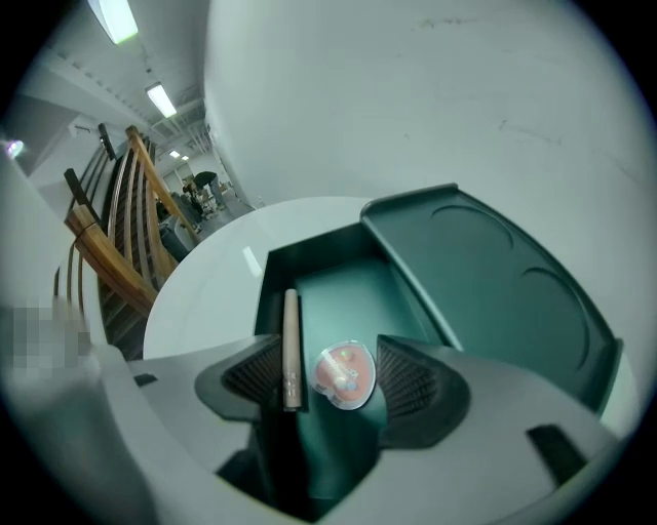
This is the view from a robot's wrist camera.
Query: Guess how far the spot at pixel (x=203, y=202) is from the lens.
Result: 295.2 centimeters
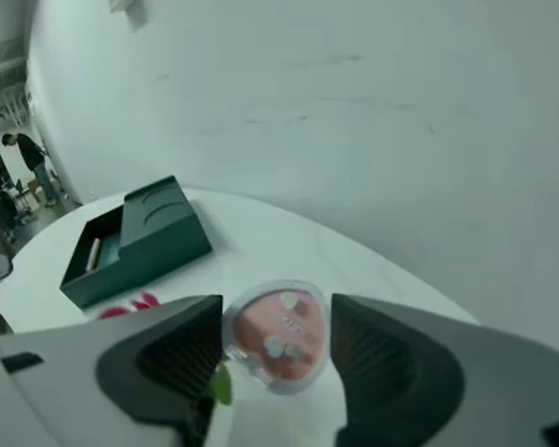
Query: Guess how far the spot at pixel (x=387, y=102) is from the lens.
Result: 25.9 centimeters
